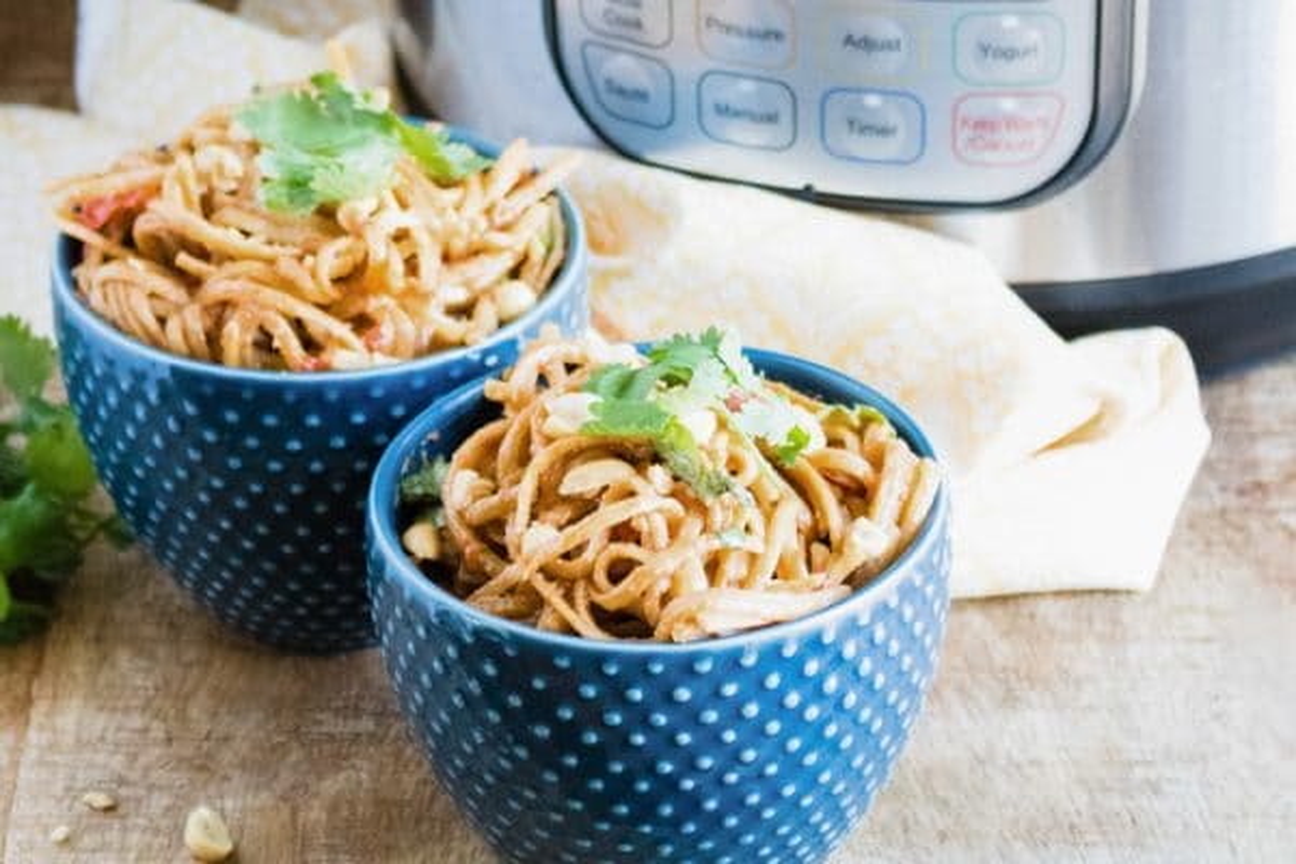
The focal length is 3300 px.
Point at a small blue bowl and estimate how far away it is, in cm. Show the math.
Position in the image: (264, 456)
Edge pixels: (109, 491), (584, 327)
Span in the image = √((584 - 109)² + (491 - 327)²) = 503 px
Physical span ≈ 11.3 cm
Distance from the camera = focal length · physical span / span in the image = 3300 · 11.3 / 503 = 74.1 cm
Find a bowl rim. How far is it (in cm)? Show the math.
Position in the image: (638, 646)
Edge pixels: (370, 538), (949, 517)
Span in the image = √((949 - 370)² + (538 - 517)²) = 579 px
Physical span ≈ 12.1 cm
Distance from the camera = focal length · physical span / span in the image = 3300 · 12.1 / 579 = 69.0 cm
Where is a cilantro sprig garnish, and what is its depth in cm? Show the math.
Position in the image: (340, 145)
Edge pixels: (238, 122), (489, 160)
Span in the image = √((489 - 238)² + (160 - 122)²) = 254 px
Physical span ≈ 5.9 cm
Distance from the camera = focal length · physical span / span in the image = 3300 · 5.9 / 254 = 76.7 cm
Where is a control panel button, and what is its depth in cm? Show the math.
Position in the image: (1005, 126)
Edge pixels: (955, 137), (1061, 115)
Span in the image = √((1061 - 955)² + (137 - 115)²) = 108 px
Physical span ≈ 2.6 cm
Distance from the camera = focal length · physical span / span in the image = 3300 · 2.6 / 108 = 79.4 cm
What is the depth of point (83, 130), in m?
0.972
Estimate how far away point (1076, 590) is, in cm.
80.5
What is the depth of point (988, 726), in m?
0.762
